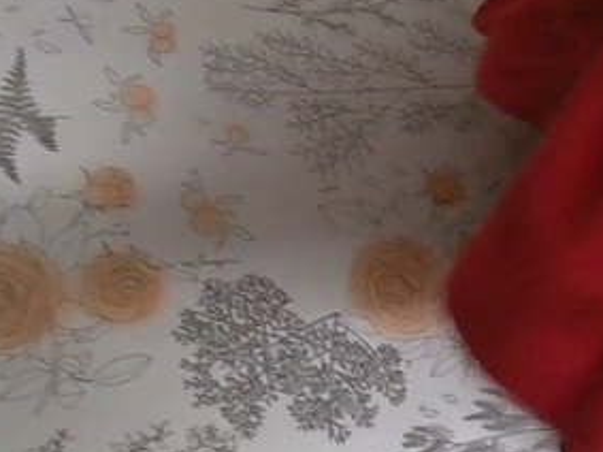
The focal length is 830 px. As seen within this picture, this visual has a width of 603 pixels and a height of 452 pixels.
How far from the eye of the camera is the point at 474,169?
14.25 inches

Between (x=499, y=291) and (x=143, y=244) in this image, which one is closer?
(x=499, y=291)

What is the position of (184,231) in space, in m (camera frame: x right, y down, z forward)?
(-0.044, 0.002, 0.310)

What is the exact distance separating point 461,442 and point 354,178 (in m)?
0.112

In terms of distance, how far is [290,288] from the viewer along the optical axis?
0.311 metres

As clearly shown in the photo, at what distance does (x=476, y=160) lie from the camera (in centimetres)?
36.4

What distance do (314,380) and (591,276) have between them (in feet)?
0.538

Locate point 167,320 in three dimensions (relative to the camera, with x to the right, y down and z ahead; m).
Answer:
(-0.047, 0.033, 0.292)

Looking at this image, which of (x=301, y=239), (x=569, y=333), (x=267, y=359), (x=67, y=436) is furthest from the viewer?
(x=301, y=239)

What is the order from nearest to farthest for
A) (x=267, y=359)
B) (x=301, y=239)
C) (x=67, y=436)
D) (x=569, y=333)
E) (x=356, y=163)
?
(x=569, y=333), (x=67, y=436), (x=267, y=359), (x=301, y=239), (x=356, y=163)

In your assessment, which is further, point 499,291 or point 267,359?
point 267,359

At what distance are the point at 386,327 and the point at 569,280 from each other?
0.561 ft

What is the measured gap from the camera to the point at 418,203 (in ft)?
1.133

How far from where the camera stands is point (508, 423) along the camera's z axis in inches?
12.17

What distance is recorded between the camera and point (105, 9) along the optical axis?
13.71 inches

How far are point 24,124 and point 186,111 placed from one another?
0.207 ft

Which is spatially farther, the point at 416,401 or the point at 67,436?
the point at 416,401

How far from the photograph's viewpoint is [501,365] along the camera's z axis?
0.156m

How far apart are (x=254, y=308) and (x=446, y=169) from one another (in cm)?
11.0

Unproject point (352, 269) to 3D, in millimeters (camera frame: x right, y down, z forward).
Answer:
(20, 17, 322)

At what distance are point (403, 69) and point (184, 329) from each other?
0.163 meters

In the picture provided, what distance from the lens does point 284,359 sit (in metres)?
0.297

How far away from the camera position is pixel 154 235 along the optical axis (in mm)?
306
